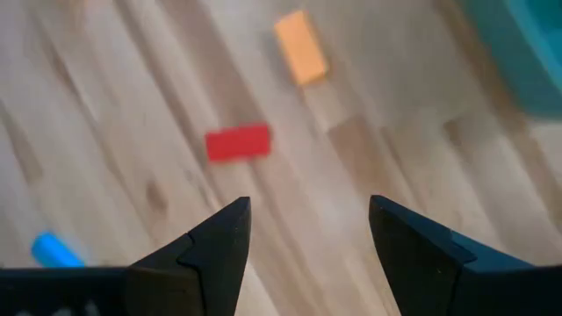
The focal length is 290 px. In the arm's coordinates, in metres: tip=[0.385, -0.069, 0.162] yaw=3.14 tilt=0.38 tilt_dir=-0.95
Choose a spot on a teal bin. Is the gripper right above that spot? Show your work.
Teal bin: at (518, 25)
Going straight down, the gripper lands at: (338, 168)
Error right in the image ≈ 0.113 m
Error up in the image ≈ 0.097 m
Image right, in the arm's axes = (cos(yaw), sin(yaw)) = (cos(3.14), sin(3.14)) = (-1.000, 0.002)
Image up, in the arm's axes = (-sin(yaw), cos(yaw)) = (-0.002, -1.000)
Move = error right × image right + error up × image up = 0.113 × (-1.000, 0.002) + 0.097 × (-0.002, -1.000) = (-0.113, -0.097) m
New position = tip + move = (0.385, -0.069) + (-0.113, -0.097) = (0.272, -0.166) m
Distance to move = √((-0.113)² + (-0.097)²) = 0.149 m
Lined up (within 0.02 m)? 0.149 ≥ 0.02, so no
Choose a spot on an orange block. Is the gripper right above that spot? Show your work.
Orange block: at (297, 39)
Going straight down, the gripper lands at: (338, 168)
Error right in the image ≈ -0.035 m
Error up in the image ≈ 0.117 m
Image right, in the arm's axes = (cos(yaw), sin(yaw)) = (cos(3.14), sin(3.14)) = (-1.000, 0.002)
Image up, in the arm's axes = (-sin(yaw), cos(yaw)) = (-0.002, -1.000)
Move = error right × image right + error up × image up = -0.035 × (-1.000, 0.002) + 0.117 × (-0.002, -1.000) = (0.035, -0.117) m
New position = tip + move = (0.385, -0.069) + (0.035, -0.117) = (0.420, -0.186) m
Distance to move = √(0.035² + (-0.117)²) = 0.122 m
Lined up (within 0.02 m)? 0.122 ≥ 0.02, so no
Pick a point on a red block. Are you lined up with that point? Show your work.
Red block: at (239, 143)
Going straight down, the gripper lands at: (338, 168)
Error right in the image ≈ -0.098 m
Error up in the image ≈ 0.024 m
Image right, in the arm's axes = (cos(yaw), sin(yaw)) = (cos(3.14), sin(3.14)) = (-1.000, 0.002)
Image up, in the arm's axes = (-sin(yaw), cos(yaw)) = (-0.002, -1.000)
Move = error right × image right + error up × image up = -0.098 × (-1.000, 0.002) + 0.024 × (-0.002, -1.000) = (0.098, -0.024) m
New position = tip + move = (0.385, -0.069) + (0.098, -0.024) = (0.483, -0.093) m
Distance to move = √(0.098² + (-0.024)²) = 0.101 m
Lined up (within 0.02 m)? 0.101 ≥ 0.02, so no
